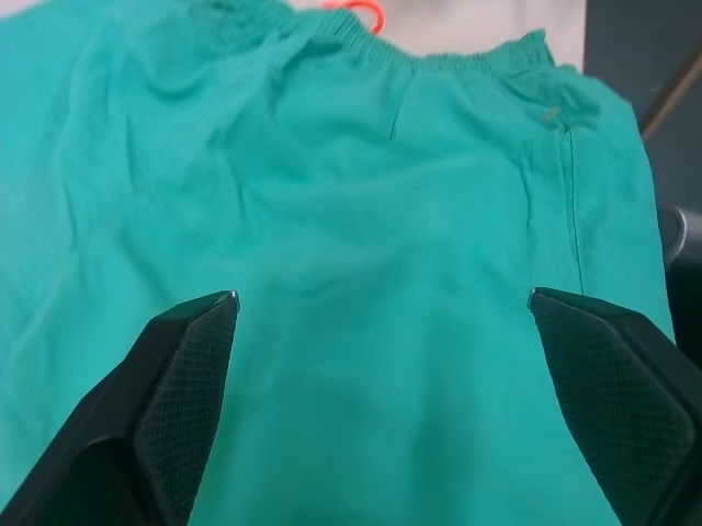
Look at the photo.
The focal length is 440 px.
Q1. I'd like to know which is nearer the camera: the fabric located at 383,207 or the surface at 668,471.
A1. The nearer one is the surface at 668,471.

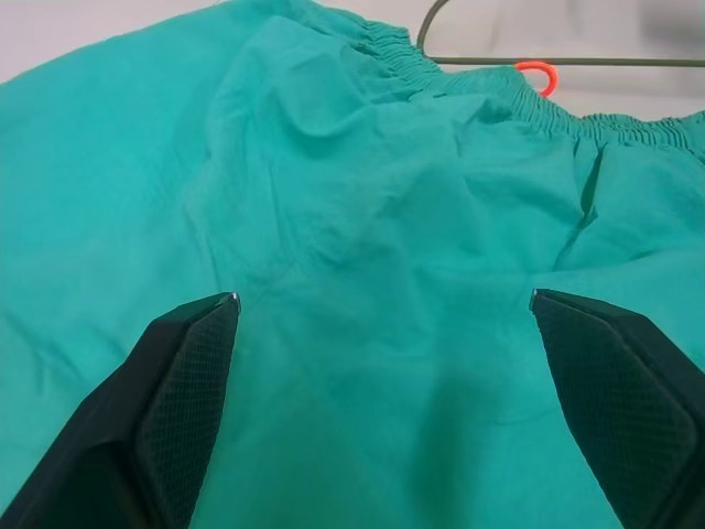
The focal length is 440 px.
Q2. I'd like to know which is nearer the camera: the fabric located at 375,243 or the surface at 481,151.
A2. The nearer one is the fabric located at 375,243.

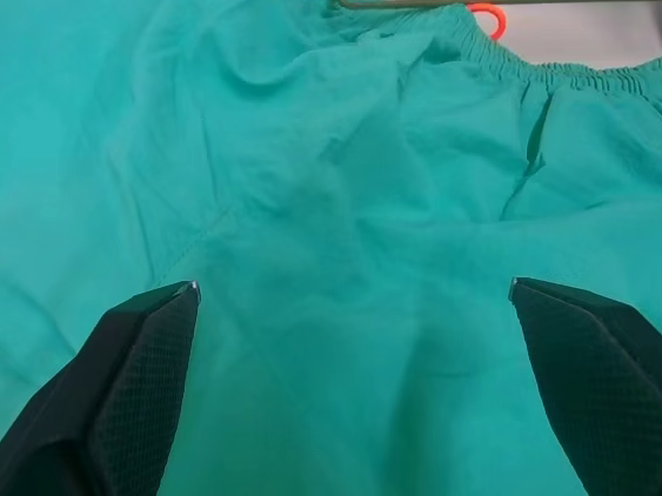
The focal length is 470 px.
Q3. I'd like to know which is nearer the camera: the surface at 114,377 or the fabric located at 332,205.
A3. The nearer one is the surface at 114,377.

